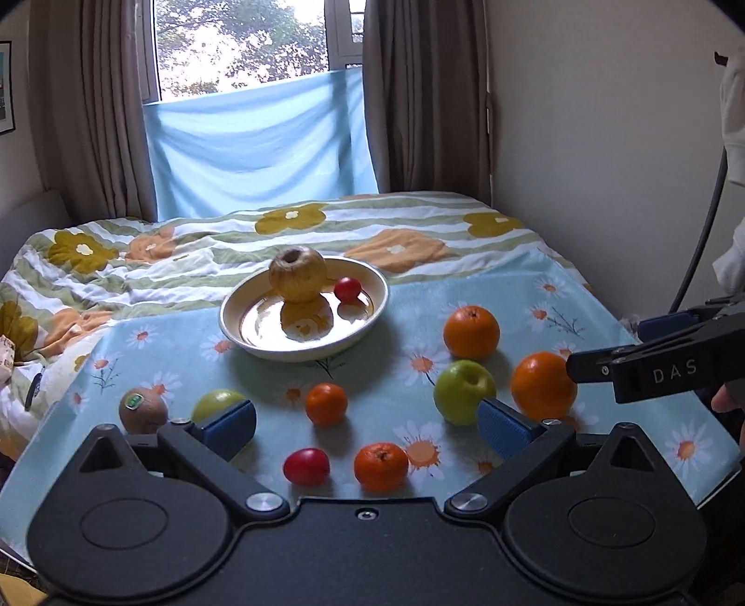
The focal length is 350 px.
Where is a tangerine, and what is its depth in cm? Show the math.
Pixel: (471, 329)
Opposite edges: (443, 327), (499, 337)
Apparent size = √((499 - 443)² + (337 - 327)²) = 57 px
Actual size ≈ 5.6 cm
Depth = focal length · actual size / apparent size = 350 · 5.6 / 57 = 34.4 cm
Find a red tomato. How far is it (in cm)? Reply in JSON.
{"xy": [306, 468], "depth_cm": 23.0}
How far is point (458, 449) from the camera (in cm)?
25.6
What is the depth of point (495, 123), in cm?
125.2
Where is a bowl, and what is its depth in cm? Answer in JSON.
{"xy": [273, 329], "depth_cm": 38.9}
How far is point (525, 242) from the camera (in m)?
0.874
